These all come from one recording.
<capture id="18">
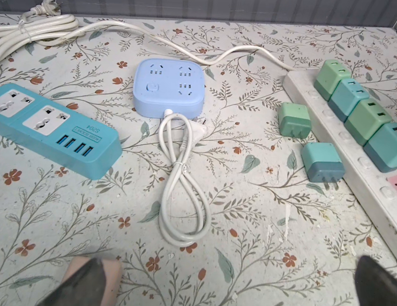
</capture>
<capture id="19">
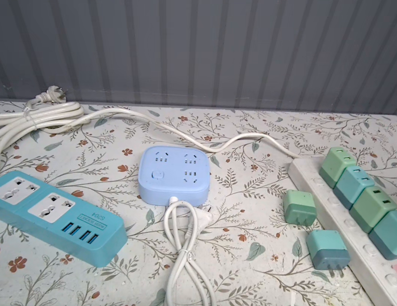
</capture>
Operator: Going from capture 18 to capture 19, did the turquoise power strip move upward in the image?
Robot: no
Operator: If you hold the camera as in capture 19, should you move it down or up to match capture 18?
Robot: down
